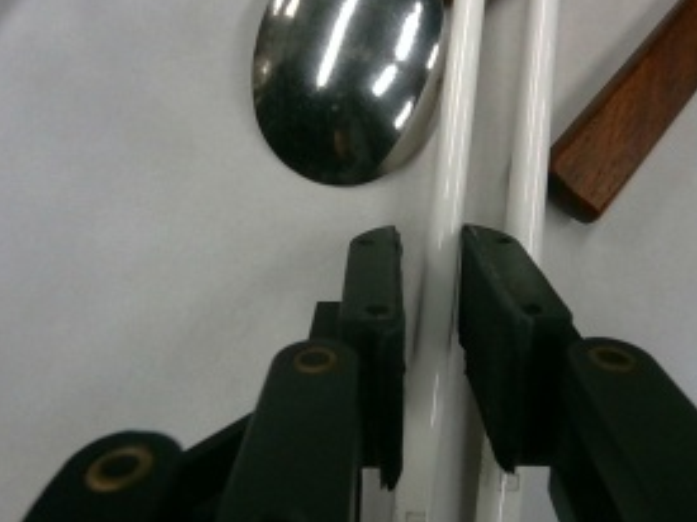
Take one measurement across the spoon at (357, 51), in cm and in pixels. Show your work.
Physical span ~ 3.7 cm
Opposite edges: (256, 38), (439, 63)
Span in pixels = sqrt((439 - 256)**2 + (63 - 38)**2) = 185 px
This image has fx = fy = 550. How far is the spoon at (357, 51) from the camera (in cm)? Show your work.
Distance = focal length * physical span / span in pixels = 550 * 3.7 / 185 = 11.0 cm
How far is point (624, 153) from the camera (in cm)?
11.1
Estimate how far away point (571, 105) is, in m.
0.121
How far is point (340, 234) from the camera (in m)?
0.113
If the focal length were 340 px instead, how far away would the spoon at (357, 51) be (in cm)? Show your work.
Distance = focal length * physical span / span in pixels = 340 * 3.7 / 185 = 6.8 cm
